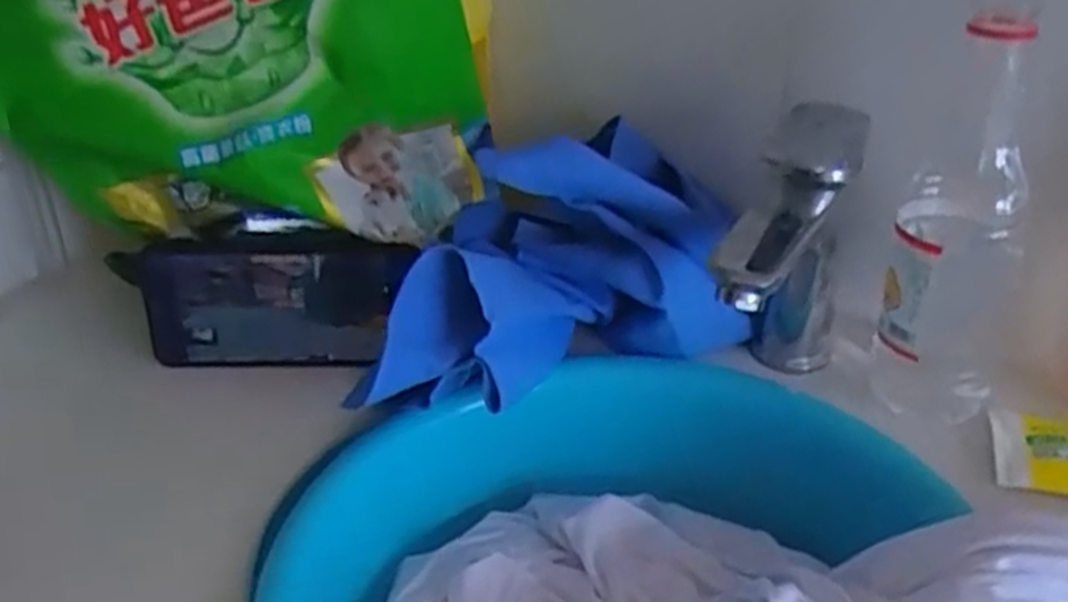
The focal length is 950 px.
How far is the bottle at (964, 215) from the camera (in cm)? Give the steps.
Endpoints: (999, 10), (925, 417)
True size ≈ 21.7 cm
Size in pixels = sqrt((999 - 925)^2 + (417 - 10)^2) = 414 px
Depth = focal length * true size / size in pixels = 950 * 21.7 / 414 = 49.8 cm
